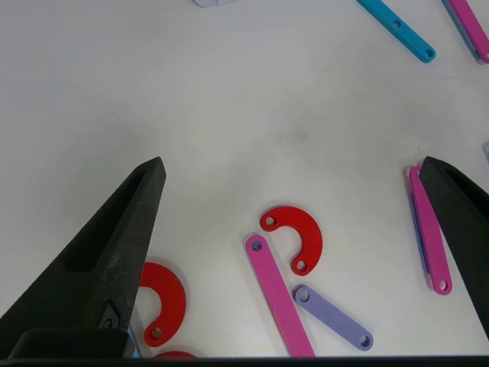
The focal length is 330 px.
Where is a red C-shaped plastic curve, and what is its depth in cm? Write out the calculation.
Position in the image: (159, 279)
Edges: (160, 265), (166, 341)
Size in the image = √((166 - 160)² + (341 - 265)²) = 76 px
True size ≈ 6.2 cm
Depth = focal length · true size / size in the image = 330 · 6.2 / 76 = 26.9 cm
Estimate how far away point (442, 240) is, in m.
0.34
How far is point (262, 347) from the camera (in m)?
0.29
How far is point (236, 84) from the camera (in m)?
0.34
